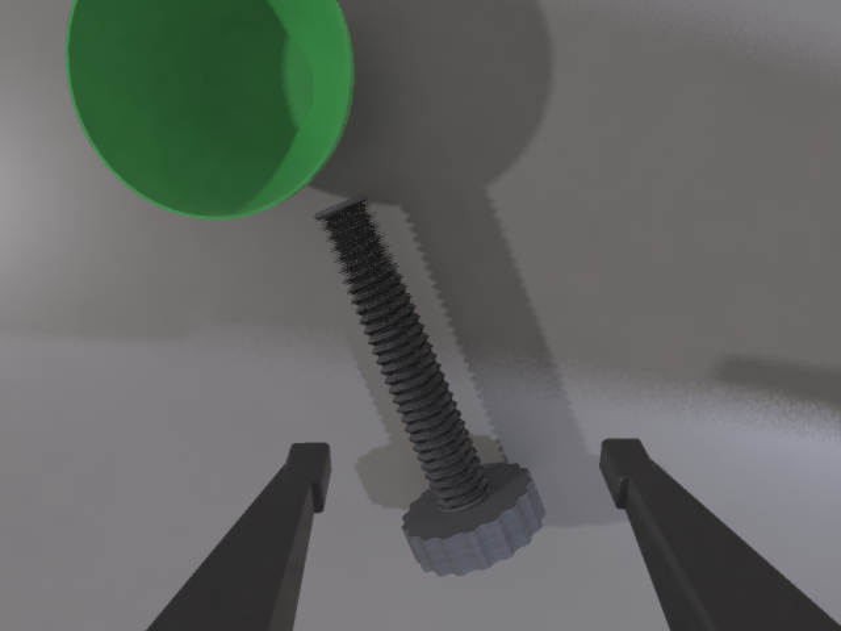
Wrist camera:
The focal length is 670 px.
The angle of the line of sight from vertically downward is 15 degrees.
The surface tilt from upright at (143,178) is 12 degrees.
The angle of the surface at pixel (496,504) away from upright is 0 degrees.
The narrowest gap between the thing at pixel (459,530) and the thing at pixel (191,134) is 9 millimeters.
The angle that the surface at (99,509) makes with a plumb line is 90 degrees.
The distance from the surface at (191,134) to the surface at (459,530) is 159 millimeters.
